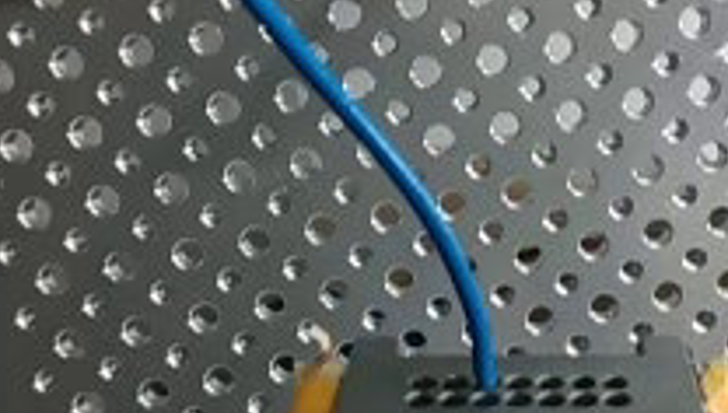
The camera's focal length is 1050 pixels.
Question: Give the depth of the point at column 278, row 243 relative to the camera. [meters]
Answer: 0.321 m

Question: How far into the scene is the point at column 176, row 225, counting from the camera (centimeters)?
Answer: 32.2 cm

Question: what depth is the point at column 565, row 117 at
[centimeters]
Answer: 31.3 cm

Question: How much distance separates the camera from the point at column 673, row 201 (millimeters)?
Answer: 311 mm

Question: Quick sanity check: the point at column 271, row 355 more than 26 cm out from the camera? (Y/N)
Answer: Y

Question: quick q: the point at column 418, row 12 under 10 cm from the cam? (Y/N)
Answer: N

